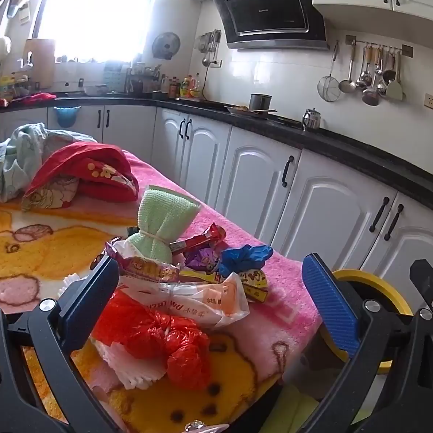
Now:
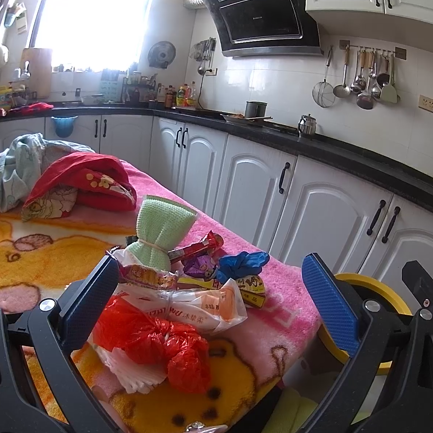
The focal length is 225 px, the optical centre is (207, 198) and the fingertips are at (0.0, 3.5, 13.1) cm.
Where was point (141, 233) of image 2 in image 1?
[142, 224]
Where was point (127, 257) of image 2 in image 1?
[128, 249]
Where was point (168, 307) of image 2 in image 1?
[169, 300]
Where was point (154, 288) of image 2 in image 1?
[155, 281]
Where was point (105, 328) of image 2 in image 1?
[104, 321]
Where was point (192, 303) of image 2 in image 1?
[193, 297]
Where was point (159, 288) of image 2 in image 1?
[160, 281]
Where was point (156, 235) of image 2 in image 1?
[158, 226]
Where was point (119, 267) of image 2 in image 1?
[119, 259]
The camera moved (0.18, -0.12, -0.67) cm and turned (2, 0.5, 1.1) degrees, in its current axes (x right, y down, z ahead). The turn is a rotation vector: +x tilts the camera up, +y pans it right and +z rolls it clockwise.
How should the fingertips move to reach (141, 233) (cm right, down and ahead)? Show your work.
Match in image 1: (142, 224)
Lens distortion: small
With the camera's turn undone = (142, 224) rotated by (-2, -0.5, -1.1) degrees = (140, 233)
Parallax in x = 140 - 141 = -1 px, too small to triangulate
Estimated depth ≈ 30.2 cm
Right of the camera ≈ -9.3 cm
Down from the camera ≈ 5.0 cm
Offset = (right, down, depth) - fingertips = (-9.3, 5.0, 30.2) - (0.0, 3.5, 13.1) = (-9.3, 1.5, 17.1) cm
Between the fingers? no
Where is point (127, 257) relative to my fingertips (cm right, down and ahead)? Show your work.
Match in image 1: (128, 249)
Lens distortion: small
With the camera's turn undone = (128, 249) rotated by (-2, -0.5, -1.1) degrees = (126, 259)
Parallax in y = 259 - 257 = 2 px, too small to triangulate
Estimated depth ≈ 24.0 cm
Right of the camera ≈ -9.2 cm
Down from the camera ≈ 6.8 cm
Offset = (right, down, depth) - fingertips = (-9.2, 6.8, 24.0) - (0.0, 3.5, 13.1) = (-9.2, 3.3, 10.9) cm
Between the fingers? no
